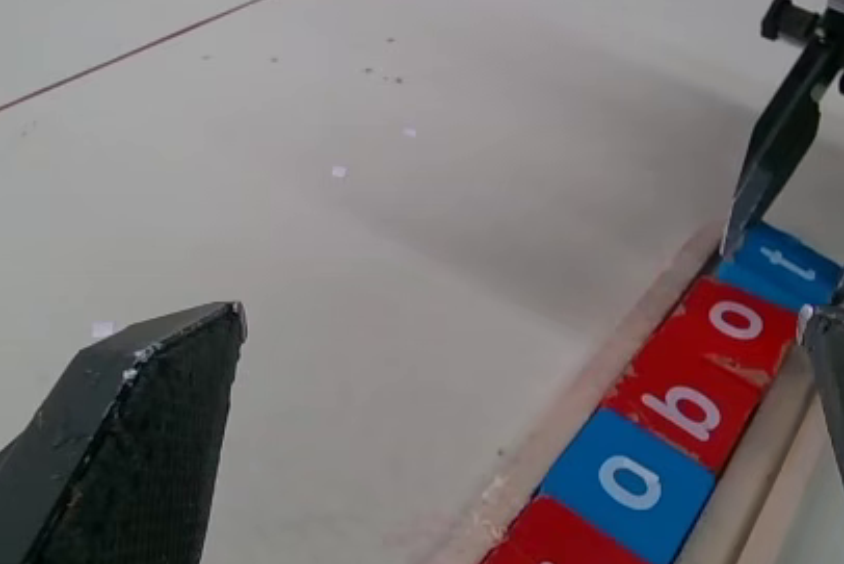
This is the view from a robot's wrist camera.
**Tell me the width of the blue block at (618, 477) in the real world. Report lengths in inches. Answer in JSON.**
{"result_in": 1.2}

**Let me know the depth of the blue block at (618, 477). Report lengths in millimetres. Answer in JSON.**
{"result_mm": 182}

